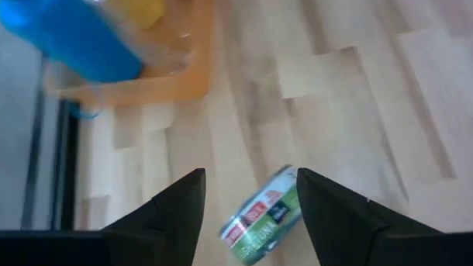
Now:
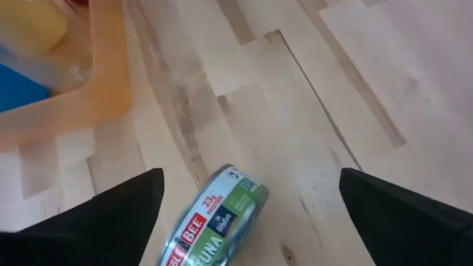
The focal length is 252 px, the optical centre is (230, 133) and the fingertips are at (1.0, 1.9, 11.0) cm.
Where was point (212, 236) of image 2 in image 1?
[269, 221]
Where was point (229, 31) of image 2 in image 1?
[305, 38]
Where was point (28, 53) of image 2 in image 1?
[132, 29]
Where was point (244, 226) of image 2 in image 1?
[295, 219]
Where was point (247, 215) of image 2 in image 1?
[298, 212]
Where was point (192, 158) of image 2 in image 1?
[254, 148]
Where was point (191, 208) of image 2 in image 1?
[256, 196]
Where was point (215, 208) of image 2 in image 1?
[275, 200]
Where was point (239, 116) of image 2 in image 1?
[303, 120]
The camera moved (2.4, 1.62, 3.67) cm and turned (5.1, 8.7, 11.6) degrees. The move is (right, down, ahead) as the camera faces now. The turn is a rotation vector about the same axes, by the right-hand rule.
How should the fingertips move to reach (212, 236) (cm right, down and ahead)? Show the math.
Match in image 1: (269, 221)
Lens distortion: small
Without the rotation = (269, 221) rotated by (-5.1, -8.7, -11.6) degrees = (251, 239)
Disparity in x = 251 - 212 = 39 px
Pixels from centre = 251 - 230 = 21 px
Depth = (focal length × move right - pixels from centre × move ahead) / disparity = (252 × 2.4 - 21 × 3.67) / 39 = (604.8 - 77.07) / 39 = 527.73 / 39 = 13.5 cm
Right of the camera = (x - centre x) × depth / focal length = (212 - 230) × 13.5 / 252 = -1.0 cm
Down from the camera = (y - centre y) × depth / focal length = (236 - 133) × 13.5 / 252 = 5.5 cm
Offset = (right, down, depth) - fingertips = (-1.0, 5.5, 13.5) - (1.0, 1.9, 11.0) = (-2.0, 3.6, 2.5) cm
Is that point where the fingertips would close? no
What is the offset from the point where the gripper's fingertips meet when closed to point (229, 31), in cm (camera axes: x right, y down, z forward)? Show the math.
Match in image 1: (305, 38)
Lens distortion: small
Without the rotation = (305, 38) rotated by (-5.1, -8.7, -11.6) degrees = (246, 56)
Disparity in y = 56 - 31 = 25 px
Pixels from centre = 56 - 133 = -77 px
Depth = (focal length × move down - pixels from centre × move ahead) / disparity = (252 × 1.62 - (-77) × 3.67) / 25 = (408.24 - (-282.59)) / 25 = 690.83 / 25 = 27.6 cm
Right of the camera ≈ -0.2 cm
Down from the camera ≈ -11.3 cm
Offset = (right, down, depth) - fingertips = (-0.2, -11.3, 27.6) - (1.0, 1.9, 11.0) = (-1.2, -13.2, 16.6) cm
Is that point where the fingertips would close? no
